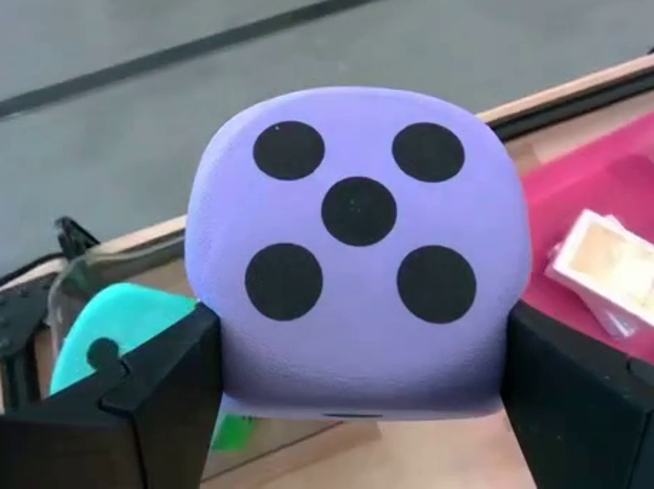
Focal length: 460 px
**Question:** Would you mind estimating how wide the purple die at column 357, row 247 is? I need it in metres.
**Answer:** 0.075

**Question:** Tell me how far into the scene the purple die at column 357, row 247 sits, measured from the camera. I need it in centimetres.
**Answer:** 9.8

